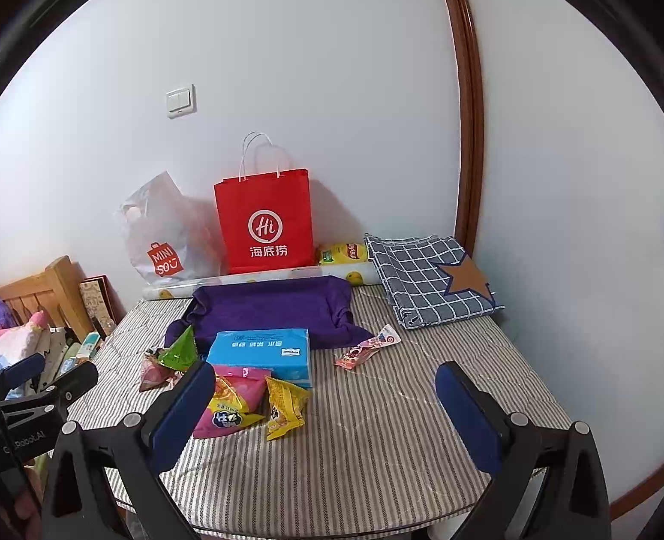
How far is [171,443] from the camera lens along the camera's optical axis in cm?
6.0

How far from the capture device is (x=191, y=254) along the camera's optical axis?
602 millimetres

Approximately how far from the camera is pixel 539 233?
0.45m

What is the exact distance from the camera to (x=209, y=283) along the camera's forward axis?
0.60 metres

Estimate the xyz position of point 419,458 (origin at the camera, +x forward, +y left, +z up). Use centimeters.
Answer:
(25.2, -11.1, -23.0)

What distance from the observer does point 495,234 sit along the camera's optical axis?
0.62 m

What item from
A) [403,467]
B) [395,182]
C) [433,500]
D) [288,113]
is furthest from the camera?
[395,182]

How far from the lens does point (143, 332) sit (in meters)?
0.49

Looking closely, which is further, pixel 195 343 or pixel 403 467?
pixel 195 343

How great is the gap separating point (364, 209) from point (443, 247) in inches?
9.70

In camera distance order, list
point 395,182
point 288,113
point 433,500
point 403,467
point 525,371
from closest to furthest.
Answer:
point 433,500 → point 403,467 → point 525,371 → point 288,113 → point 395,182

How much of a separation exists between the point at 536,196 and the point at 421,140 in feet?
1.15

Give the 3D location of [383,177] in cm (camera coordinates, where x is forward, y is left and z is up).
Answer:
(69.8, -14.5, 26.0)

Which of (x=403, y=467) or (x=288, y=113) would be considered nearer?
(x=403, y=467)

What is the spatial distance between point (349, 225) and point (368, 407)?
530 millimetres

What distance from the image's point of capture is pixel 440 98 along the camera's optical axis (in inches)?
23.31

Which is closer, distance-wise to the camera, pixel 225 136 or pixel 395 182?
pixel 225 136

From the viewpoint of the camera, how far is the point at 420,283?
58.0cm

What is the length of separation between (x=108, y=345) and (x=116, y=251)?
43.1cm

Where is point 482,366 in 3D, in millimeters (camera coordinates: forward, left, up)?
(383, -264, -162)

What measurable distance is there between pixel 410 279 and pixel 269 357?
37.5cm

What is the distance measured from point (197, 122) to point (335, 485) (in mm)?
822

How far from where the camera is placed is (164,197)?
0.52 m
